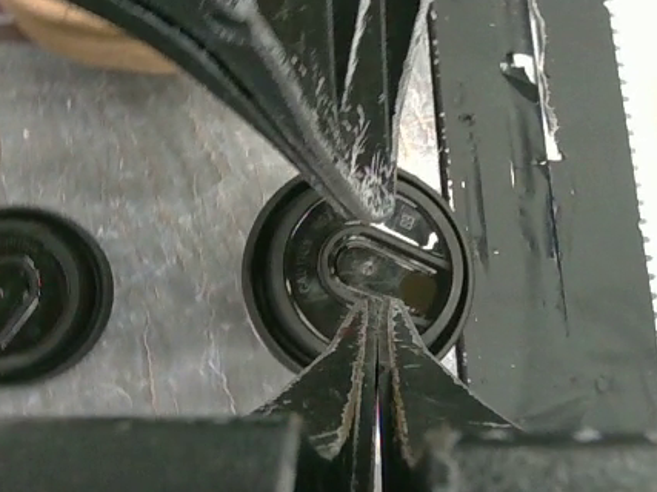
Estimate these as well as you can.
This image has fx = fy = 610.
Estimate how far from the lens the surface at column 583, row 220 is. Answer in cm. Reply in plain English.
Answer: The surface at column 583, row 220 sits 33.4 cm from the camera.
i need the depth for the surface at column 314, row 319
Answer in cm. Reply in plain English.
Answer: The camera is separated from the surface at column 314, row 319 by 21.3 cm.
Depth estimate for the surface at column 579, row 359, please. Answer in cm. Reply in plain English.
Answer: The depth of the surface at column 579, row 359 is 32.3 cm.
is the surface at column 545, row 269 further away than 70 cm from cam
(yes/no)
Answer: No.
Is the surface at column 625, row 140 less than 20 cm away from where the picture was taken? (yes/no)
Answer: No.
